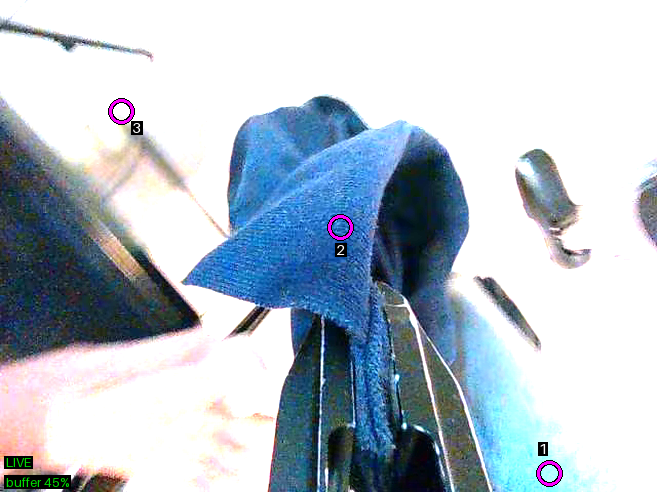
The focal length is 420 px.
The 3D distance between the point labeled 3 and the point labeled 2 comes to 30 in.
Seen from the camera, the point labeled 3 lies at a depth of 28 in.
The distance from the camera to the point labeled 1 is 5 in.
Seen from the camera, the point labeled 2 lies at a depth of 3 in.
